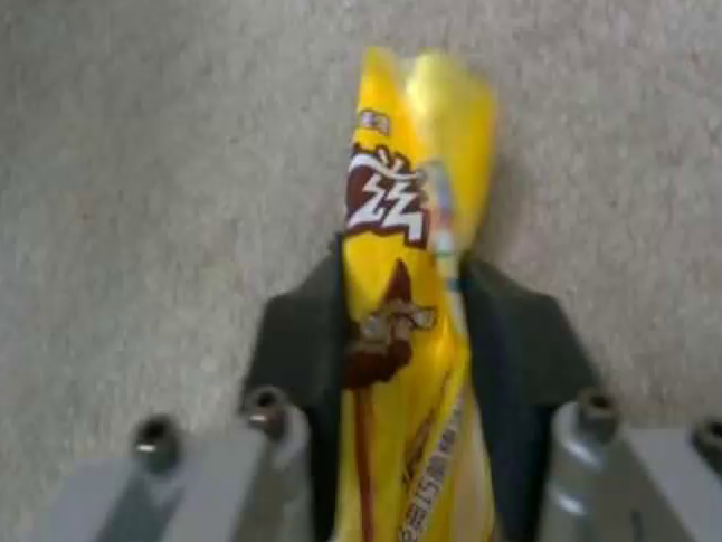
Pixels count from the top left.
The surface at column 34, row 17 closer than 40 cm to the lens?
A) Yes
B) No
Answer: A
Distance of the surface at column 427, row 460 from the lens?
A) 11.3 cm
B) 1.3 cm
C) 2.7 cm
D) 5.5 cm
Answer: A
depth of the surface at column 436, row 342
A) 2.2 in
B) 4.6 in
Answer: B
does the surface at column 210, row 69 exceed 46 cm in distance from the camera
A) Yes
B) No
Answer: B
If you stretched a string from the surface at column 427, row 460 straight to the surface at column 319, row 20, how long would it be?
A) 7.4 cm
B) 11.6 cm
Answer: B
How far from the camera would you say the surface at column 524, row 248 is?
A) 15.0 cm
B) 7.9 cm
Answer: A
